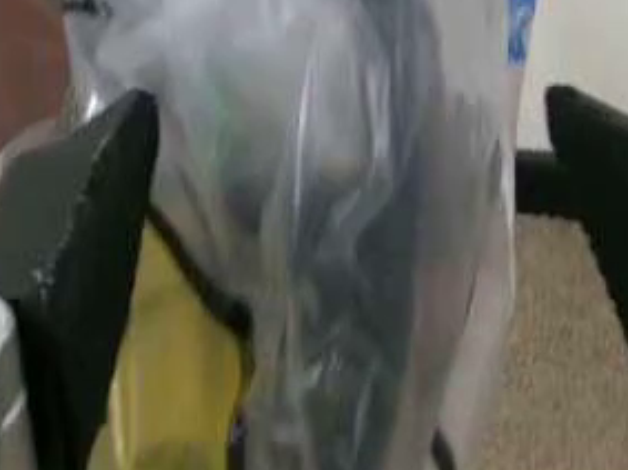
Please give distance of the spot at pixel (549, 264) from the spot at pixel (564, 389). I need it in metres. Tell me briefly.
Close to 0.086 m.
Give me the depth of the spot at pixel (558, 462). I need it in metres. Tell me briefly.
The camera is 0.504 m from the spot at pixel (558, 462).
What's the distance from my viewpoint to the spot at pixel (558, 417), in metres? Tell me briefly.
The depth is 0.520 m.
